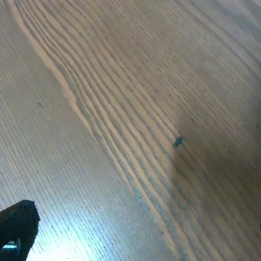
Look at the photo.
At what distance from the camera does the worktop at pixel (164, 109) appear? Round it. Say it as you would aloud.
twenty-eight centimetres

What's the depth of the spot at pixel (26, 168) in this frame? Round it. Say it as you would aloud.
twenty-seven centimetres

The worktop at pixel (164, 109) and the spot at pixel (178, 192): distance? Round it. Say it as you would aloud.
ten centimetres

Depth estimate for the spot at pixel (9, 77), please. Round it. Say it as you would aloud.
thirty-one centimetres

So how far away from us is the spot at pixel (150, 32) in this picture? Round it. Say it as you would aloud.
thirty-one centimetres

